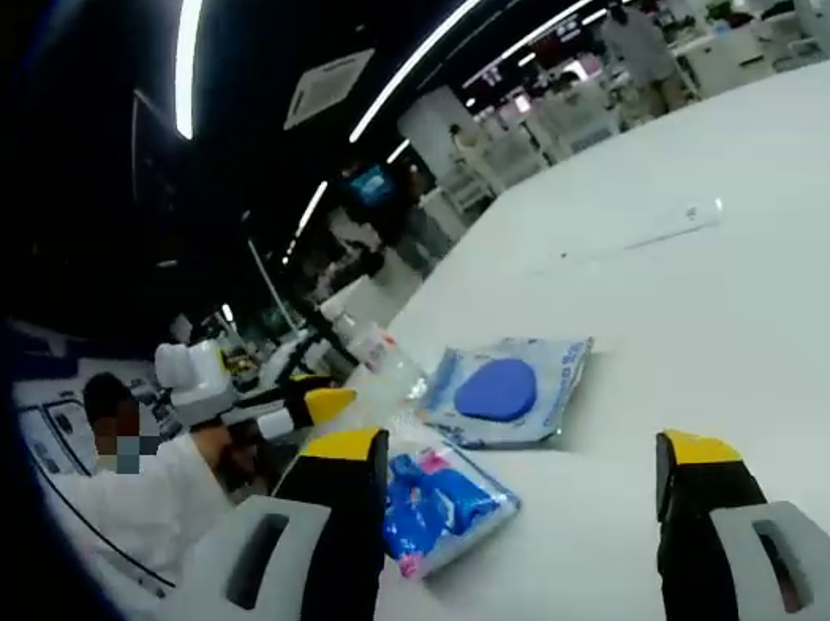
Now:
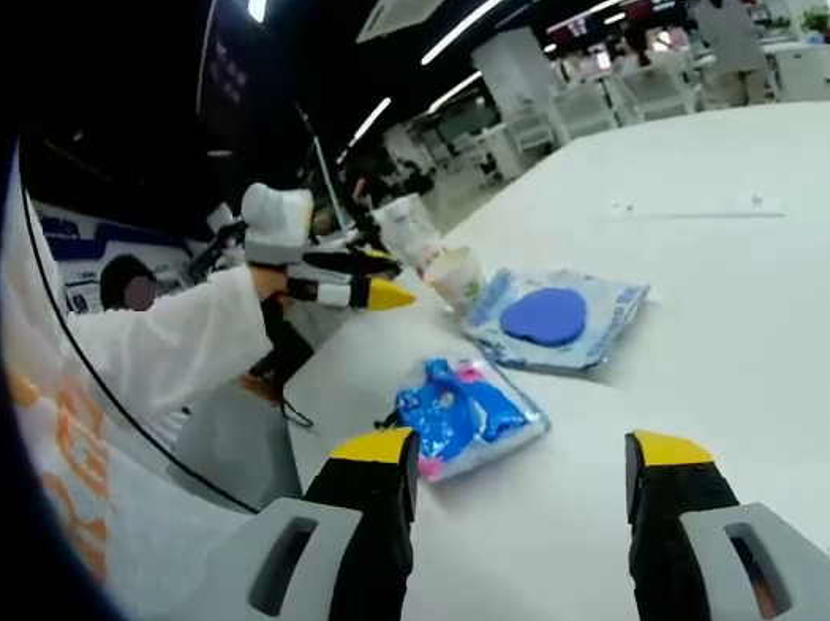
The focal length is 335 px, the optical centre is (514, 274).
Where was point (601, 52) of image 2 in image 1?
[519, 96]
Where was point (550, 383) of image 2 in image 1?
[512, 460]
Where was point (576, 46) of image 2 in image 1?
[494, 95]
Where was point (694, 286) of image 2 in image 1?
[641, 325]
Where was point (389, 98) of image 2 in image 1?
[326, 182]
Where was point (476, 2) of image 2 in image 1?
[392, 70]
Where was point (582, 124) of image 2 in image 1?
[513, 171]
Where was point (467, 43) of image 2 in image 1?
[390, 113]
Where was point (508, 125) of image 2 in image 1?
[443, 188]
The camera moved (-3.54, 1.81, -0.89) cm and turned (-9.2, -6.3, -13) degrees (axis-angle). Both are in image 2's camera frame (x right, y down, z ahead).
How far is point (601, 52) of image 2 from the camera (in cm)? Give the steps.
In image 1: (519, 96)
Lens distortion: too large to triangulate
Depth ≈ 292.9 cm
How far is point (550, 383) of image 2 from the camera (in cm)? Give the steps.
In image 1: (512, 460)
Lens distortion: too large to triangulate
Depth ≈ 28.7 cm
